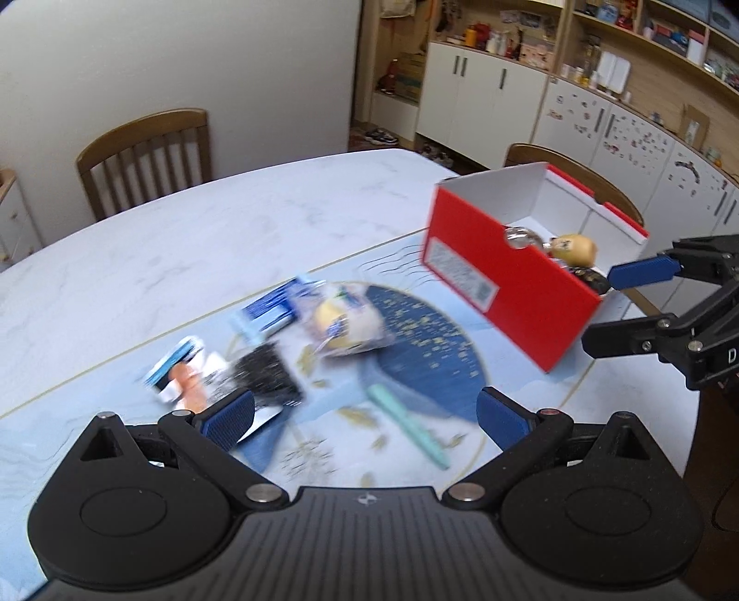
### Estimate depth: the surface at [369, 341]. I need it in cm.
29 cm

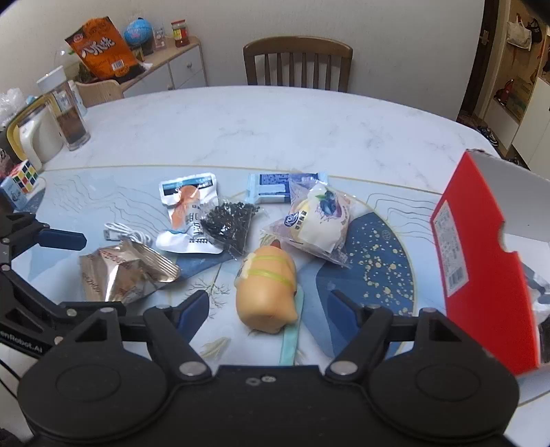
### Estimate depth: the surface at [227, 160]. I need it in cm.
34 cm

